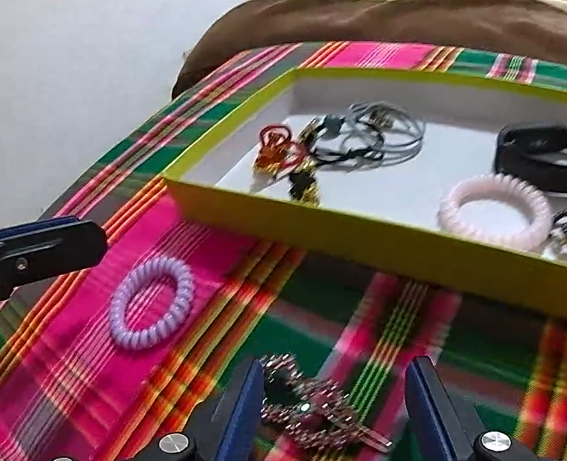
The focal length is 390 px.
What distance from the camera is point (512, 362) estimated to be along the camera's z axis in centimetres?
12.2

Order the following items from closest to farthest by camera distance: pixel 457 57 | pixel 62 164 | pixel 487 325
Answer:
pixel 487 325 → pixel 457 57 → pixel 62 164

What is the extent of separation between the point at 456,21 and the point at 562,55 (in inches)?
8.14

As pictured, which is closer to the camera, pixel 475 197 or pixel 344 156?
pixel 475 197

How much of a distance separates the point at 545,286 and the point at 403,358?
0.061 meters

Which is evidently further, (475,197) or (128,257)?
(128,257)

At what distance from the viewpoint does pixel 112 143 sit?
142.6 centimetres

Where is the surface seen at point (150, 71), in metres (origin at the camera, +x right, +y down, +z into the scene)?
(-0.559, -0.658, 1.473)

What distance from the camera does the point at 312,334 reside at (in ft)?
0.518

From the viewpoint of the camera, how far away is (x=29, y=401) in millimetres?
172

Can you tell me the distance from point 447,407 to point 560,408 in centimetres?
6.3

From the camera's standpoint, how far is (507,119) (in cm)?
22.2

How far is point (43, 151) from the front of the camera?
1.197m

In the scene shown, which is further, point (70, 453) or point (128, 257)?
point (128, 257)

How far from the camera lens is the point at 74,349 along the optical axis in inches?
7.48

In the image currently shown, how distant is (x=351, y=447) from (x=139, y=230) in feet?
0.628

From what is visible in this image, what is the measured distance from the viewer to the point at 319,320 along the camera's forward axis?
0.162 m

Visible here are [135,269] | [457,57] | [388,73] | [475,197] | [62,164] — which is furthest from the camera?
[62,164]

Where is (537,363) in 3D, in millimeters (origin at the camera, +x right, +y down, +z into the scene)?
(94, 48, 118)

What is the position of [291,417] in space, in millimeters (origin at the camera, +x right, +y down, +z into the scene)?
(2, 67, 132)

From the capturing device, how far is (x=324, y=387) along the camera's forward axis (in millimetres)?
138

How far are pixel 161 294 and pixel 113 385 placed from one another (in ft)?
0.181

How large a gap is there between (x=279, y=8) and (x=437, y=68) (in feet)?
1.982
